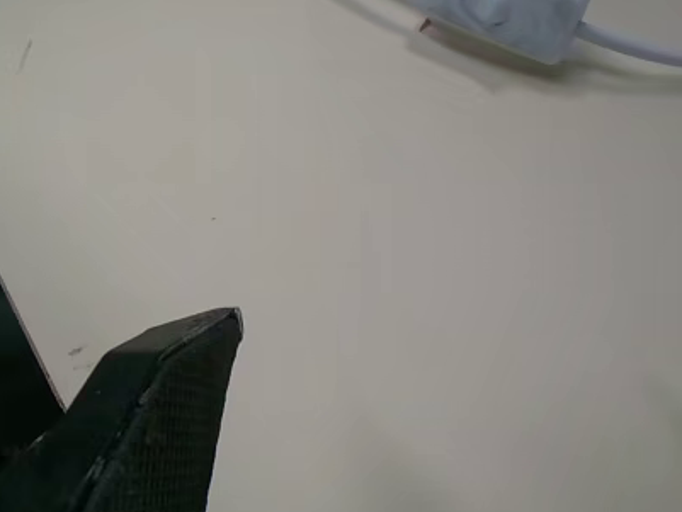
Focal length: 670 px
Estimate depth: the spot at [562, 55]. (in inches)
10in
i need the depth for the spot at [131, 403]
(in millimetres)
70mm
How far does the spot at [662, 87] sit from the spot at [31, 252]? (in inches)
9in
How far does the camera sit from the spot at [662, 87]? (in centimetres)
23cm
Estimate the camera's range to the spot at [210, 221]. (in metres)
0.23m
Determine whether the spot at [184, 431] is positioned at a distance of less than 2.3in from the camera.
No
